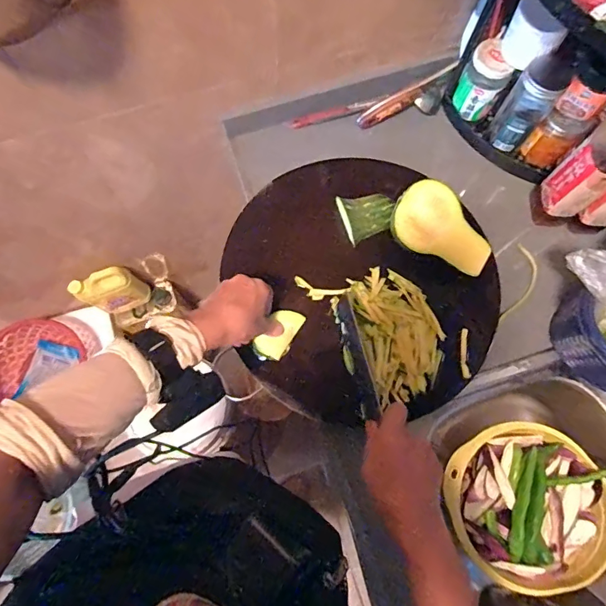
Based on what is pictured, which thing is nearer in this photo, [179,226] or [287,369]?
[287,369]

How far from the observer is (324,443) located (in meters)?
0.515

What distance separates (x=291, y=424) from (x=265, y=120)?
18.23 inches

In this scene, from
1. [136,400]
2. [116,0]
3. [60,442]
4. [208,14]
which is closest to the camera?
[60,442]

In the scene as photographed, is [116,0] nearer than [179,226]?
Yes

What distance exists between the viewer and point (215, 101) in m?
0.646

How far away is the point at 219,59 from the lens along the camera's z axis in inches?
23.02

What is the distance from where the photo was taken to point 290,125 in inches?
27.50

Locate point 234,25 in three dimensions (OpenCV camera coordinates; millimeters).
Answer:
(-86, -347, 538)

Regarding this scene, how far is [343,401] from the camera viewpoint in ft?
1.773

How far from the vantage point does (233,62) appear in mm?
592

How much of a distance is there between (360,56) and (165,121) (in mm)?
307

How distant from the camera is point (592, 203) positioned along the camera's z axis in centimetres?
59.3

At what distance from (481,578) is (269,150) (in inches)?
30.07

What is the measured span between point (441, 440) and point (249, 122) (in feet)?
1.997

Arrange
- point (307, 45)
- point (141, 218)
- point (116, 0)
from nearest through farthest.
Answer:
point (116, 0), point (307, 45), point (141, 218)

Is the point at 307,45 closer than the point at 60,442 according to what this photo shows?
No

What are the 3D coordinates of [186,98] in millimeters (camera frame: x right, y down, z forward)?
(-172, -301, 633)

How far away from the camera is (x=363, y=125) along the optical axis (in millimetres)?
689

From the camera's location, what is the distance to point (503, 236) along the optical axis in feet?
2.781

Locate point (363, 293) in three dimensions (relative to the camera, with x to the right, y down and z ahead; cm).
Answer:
(7.9, -1.2, 56.0)

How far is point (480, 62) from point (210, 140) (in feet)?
1.380

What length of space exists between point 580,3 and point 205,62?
1.449 ft
